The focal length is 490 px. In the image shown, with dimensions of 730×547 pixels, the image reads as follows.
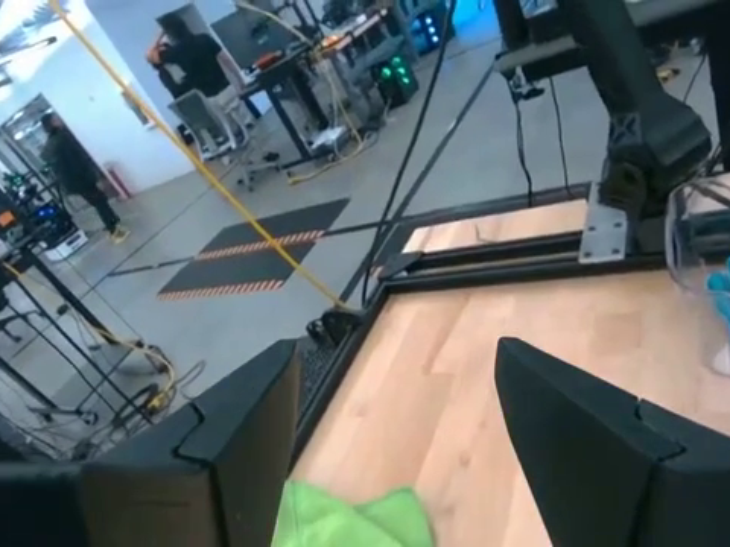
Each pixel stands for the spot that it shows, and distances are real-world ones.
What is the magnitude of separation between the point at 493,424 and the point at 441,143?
3.394 metres

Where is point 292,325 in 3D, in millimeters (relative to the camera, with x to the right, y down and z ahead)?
(-380, 276, 2574)

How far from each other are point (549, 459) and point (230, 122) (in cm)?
531.9

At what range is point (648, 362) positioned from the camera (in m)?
0.466

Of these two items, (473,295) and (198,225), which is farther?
(198,225)

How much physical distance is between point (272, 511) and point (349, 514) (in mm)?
406

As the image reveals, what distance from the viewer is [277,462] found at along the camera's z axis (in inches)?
3.36

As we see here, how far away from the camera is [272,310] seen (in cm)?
281.0

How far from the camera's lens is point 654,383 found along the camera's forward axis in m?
0.446

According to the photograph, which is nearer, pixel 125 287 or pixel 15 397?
pixel 15 397

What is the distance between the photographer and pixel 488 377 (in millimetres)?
542

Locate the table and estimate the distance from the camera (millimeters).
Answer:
[272,72], 4209 millimeters

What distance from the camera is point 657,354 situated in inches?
18.42

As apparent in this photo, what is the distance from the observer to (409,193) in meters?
3.240

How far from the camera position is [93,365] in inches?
115.44

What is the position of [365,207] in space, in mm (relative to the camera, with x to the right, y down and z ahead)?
(3, -450, 3362)

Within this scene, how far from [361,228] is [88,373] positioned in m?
1.990

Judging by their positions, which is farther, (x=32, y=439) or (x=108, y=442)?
(x=108, y=442)
